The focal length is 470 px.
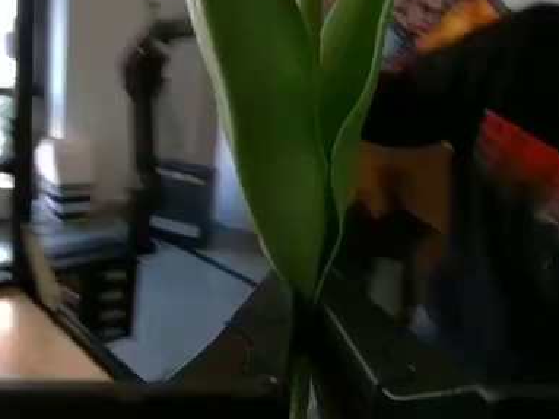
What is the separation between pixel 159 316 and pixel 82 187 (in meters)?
1.526

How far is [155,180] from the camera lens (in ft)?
3.311

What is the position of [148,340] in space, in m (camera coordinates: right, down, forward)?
(-0.696, 0.692, 2.475)

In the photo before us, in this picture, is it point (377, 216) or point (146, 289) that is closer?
point (377, 216)

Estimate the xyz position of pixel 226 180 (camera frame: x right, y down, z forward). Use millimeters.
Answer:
(-440, -242, 3887)

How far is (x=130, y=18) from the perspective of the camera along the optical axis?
3.382 metres

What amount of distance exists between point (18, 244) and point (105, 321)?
284mm

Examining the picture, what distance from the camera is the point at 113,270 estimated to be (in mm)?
987

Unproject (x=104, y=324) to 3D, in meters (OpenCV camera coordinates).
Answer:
(-0.378, 0.248, 1.003)

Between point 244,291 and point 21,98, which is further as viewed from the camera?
point 244,291

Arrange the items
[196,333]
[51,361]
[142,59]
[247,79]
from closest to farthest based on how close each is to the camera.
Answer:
[247,79] < [51,361] < [142,59] < [196,333]

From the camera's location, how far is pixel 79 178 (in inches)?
144.40

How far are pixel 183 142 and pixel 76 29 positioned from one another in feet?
3.845

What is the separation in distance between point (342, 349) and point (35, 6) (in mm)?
780

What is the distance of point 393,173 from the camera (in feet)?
4.682

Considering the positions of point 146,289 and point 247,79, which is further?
point 146,289

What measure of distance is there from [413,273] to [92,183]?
9.565 feet

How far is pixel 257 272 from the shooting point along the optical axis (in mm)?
3558

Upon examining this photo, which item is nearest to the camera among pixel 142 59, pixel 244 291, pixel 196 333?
pixel 142 59

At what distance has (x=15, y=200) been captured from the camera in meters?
0.769

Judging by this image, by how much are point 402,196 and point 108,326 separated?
90.4 centimetres

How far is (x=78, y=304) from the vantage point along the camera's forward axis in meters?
0.945

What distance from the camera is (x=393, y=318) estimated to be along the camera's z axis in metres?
0.076
